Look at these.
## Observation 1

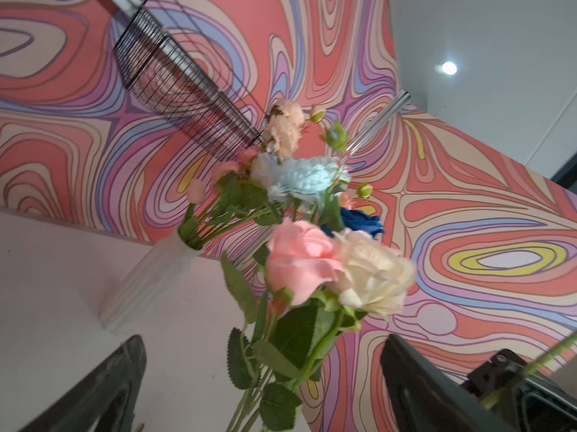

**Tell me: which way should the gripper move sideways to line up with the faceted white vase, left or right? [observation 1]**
left

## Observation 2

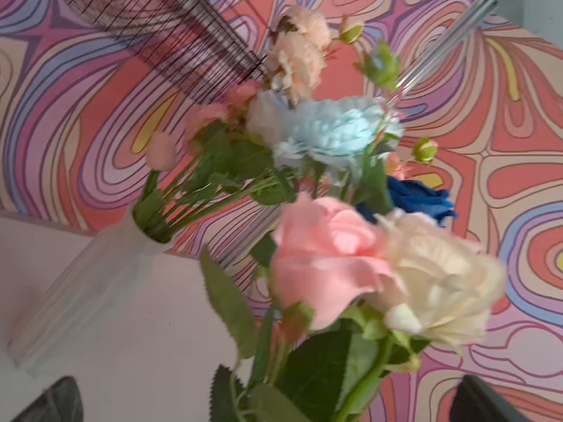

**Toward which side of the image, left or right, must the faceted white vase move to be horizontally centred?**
right

